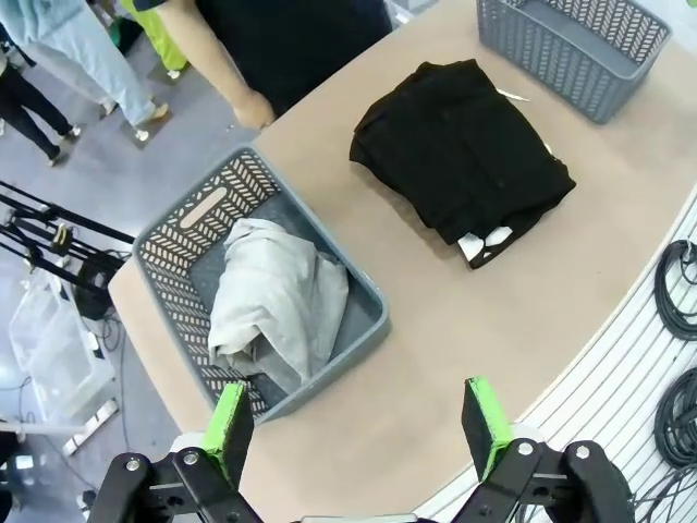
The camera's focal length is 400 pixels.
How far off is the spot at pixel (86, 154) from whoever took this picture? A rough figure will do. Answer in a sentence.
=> The spot at pixel (86, 154) sits 215cm from the camera.
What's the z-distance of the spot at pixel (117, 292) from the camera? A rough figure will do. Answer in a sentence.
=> The spot at pixel (117, 292) sits 63cm from the camera.
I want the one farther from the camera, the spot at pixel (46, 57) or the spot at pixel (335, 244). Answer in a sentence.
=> Of the spot at pixel (46, 57) and the spot at pixel (335, 244), the one farther from the camera is the spot at pixel (46, 57).
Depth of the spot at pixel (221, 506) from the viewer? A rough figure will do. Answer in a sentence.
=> The image puts the spot at pixel (221, 506) at a depth of 8cm.
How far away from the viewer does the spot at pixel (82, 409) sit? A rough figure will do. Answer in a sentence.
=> The depth of the spot at pixel (82, 409) is 158cm.
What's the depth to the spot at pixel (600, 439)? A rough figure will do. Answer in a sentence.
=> The distance between the lens and the spot at pixel (600, 439) is 51cm.
